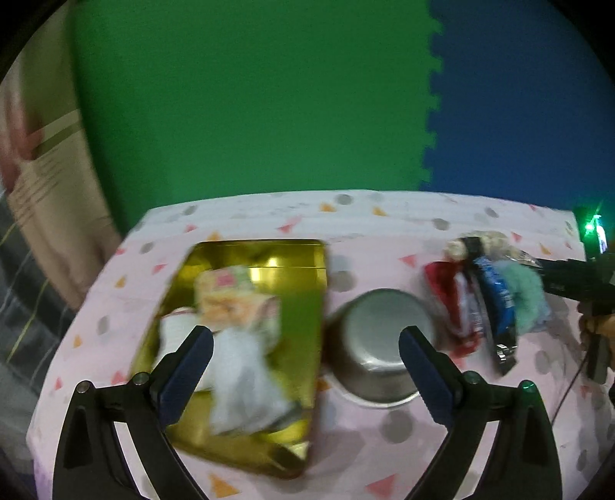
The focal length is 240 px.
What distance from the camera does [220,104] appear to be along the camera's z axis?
342mm

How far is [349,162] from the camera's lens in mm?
401

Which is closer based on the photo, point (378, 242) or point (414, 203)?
point (378, 242)

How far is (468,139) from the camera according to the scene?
328 millimetres

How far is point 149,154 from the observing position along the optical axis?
41.1cm

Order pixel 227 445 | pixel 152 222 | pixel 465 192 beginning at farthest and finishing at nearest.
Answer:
pixel 152 222
pixel 465 192
pixel 227 445

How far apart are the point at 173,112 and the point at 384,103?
0.40 metres

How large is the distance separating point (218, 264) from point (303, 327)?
153 mm

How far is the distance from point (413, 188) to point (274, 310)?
1.222 feet

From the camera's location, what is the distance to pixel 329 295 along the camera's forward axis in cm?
27.6

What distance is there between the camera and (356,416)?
0.18m

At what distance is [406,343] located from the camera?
101 millimetres

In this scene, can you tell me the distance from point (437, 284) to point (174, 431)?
31.6cm

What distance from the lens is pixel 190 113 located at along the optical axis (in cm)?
35.3

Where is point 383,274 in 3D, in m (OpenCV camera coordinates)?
(0.098, 0.017, 0.288)

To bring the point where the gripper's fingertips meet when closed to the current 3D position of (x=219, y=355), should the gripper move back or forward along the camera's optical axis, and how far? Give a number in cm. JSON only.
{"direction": "forward", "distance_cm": 4.2}

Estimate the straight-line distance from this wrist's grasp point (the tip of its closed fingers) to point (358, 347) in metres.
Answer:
0.08

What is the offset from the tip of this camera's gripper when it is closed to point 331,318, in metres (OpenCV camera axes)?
(0.027, 0.025, 0.109)

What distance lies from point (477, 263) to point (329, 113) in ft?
1.05

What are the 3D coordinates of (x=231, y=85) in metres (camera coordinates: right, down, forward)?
(-0.131, -0.307, 0.317)

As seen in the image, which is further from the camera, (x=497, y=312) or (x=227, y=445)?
(x=497, y=312)

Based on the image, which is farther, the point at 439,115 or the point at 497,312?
the point at 439,115

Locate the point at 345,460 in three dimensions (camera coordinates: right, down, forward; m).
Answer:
(0.033, 0.169, 0.146)

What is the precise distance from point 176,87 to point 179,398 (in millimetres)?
497

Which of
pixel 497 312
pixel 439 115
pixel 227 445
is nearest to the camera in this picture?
pixel 227 445

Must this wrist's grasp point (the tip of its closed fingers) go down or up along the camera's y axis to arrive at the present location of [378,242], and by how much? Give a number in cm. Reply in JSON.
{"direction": "up", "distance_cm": 6.0}

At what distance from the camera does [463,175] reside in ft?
1.24
